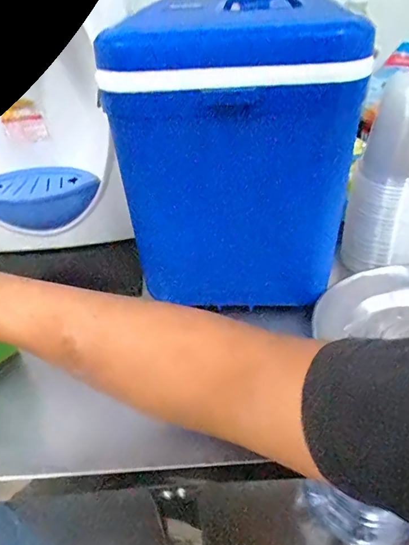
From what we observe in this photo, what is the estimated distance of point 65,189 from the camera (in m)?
0.536

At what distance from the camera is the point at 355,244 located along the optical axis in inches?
19.97

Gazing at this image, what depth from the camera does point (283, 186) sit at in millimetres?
419

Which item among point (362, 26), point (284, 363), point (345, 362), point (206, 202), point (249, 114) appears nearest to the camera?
point (345, 362)

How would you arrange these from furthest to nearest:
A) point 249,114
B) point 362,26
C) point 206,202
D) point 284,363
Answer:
point 206,202
point 249,114
point 362,26
point 284,363

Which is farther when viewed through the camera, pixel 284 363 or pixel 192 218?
pixel 192 218

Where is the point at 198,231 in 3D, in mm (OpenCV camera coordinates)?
(-7, -46, 457)

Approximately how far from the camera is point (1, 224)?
0.567 metres

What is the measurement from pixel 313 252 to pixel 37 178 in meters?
0.377

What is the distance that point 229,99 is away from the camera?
0.343 metres

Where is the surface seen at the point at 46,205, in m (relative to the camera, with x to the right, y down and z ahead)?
(-0.211, -0.090, 0.551)

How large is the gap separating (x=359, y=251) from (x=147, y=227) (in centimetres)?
26.6

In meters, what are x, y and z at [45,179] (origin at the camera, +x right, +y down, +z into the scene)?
(-0.214, -0.125, 0.556)

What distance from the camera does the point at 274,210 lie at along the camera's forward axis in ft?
1.441

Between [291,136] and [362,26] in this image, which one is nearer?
[362,26]

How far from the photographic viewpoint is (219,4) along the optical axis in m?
0.430

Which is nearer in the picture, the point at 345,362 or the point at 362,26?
the point at 345,362

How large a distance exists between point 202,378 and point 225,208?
0.728 ft

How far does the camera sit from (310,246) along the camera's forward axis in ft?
1.499

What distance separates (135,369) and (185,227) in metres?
0.209

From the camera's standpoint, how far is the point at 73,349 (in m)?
0.281

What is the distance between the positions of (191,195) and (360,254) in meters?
0.233

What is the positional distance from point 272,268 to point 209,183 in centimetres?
12.5
